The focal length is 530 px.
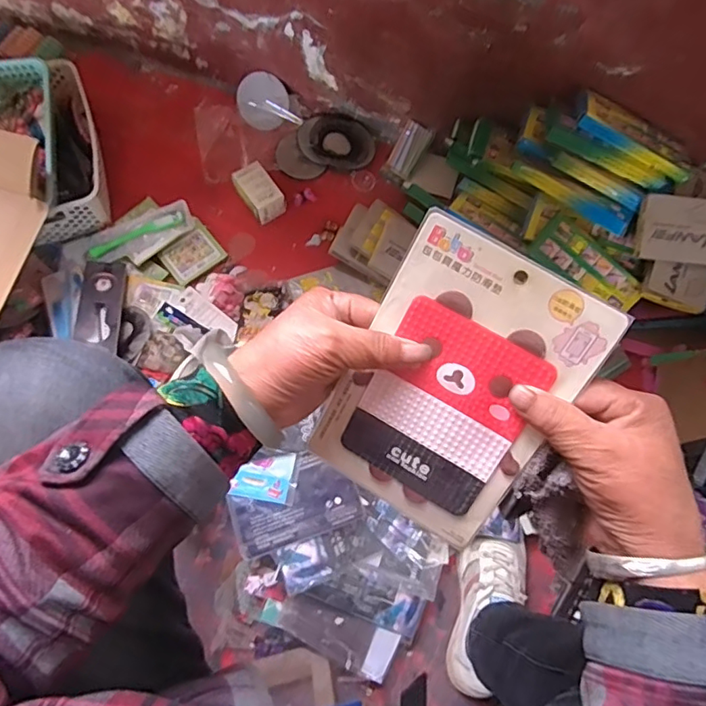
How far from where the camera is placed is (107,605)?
29.1 centimetres

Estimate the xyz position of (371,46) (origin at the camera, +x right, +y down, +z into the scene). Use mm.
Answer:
(28, -457, 787)

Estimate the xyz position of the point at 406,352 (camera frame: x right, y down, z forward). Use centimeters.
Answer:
(3.1, 0.0, 31.2)

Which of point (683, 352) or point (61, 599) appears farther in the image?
point (683, 352)

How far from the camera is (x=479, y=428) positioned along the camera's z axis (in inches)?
12.62

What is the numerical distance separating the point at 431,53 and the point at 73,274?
0.64 meters

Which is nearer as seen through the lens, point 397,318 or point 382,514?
point 397,318

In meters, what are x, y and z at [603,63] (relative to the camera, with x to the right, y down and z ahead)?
(0.332, -0.383, 0.698)

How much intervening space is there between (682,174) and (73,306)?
897mm

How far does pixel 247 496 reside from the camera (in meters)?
0.71

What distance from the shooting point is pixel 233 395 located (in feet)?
0.98

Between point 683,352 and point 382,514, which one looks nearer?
point 382,514

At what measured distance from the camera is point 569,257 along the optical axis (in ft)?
2.52

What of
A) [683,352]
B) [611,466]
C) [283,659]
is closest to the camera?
[611,466]

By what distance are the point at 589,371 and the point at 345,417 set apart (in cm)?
15.0

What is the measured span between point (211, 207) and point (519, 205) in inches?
20.23

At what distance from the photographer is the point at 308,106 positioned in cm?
95.0

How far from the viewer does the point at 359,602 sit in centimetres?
69.9

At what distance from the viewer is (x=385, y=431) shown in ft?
1.11

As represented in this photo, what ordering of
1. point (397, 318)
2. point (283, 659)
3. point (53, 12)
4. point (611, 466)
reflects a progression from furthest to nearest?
1. point (53, 12)
2. point (283, 659)
3. point (397, 318)
4. point (611, 466)

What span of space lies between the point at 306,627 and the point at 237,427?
0.51 m

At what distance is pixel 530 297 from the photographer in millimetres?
293

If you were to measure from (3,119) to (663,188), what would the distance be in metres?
1.00
